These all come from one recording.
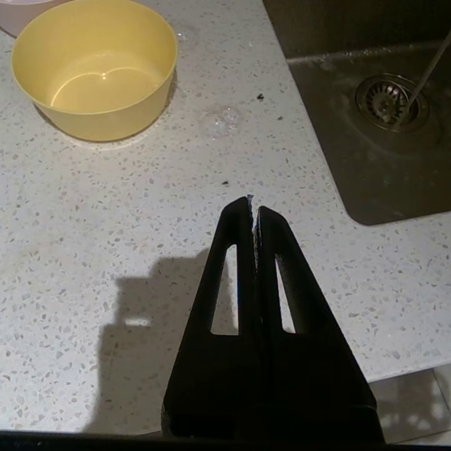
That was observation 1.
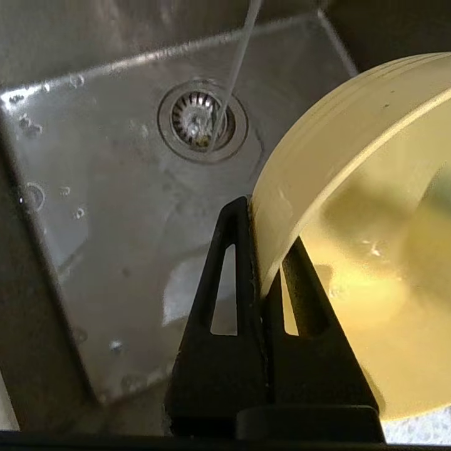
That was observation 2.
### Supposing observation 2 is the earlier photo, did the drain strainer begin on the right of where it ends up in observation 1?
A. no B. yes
A.

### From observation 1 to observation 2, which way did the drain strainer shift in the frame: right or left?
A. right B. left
B.

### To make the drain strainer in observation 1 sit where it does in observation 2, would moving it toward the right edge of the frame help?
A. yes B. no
B.

